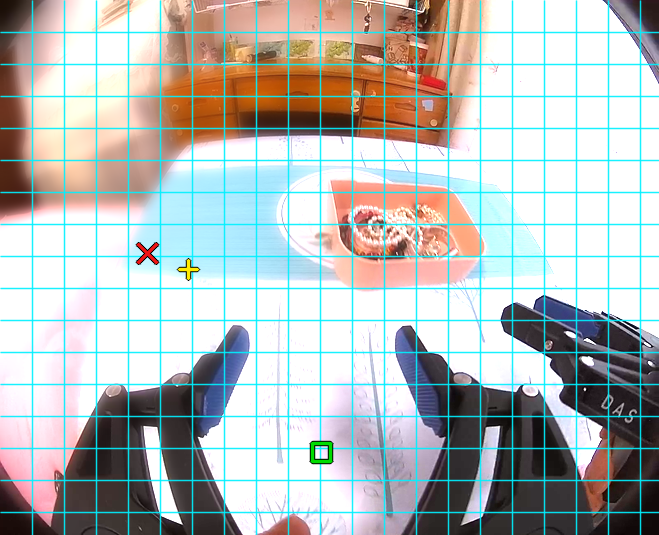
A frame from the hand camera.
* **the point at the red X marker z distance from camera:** 27.9 cm.
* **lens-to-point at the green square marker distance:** 16.3 cm.
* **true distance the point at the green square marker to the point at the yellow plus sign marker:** 23.8 cm.
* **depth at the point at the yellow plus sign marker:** 26.8 cm.
